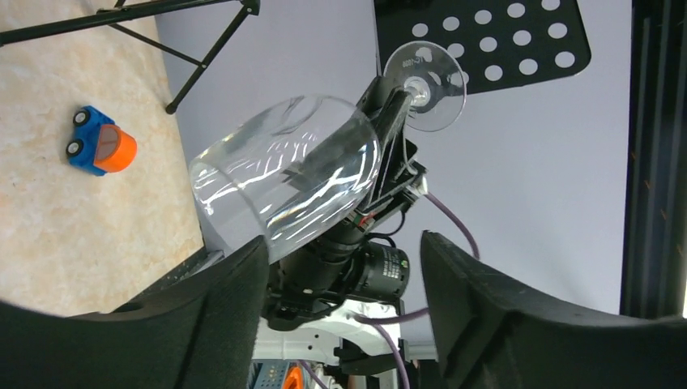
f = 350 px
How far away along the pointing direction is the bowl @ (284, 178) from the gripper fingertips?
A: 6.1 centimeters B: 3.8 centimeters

B

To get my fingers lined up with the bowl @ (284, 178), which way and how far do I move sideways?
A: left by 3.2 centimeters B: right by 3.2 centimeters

A

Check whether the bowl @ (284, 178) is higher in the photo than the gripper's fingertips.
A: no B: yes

B

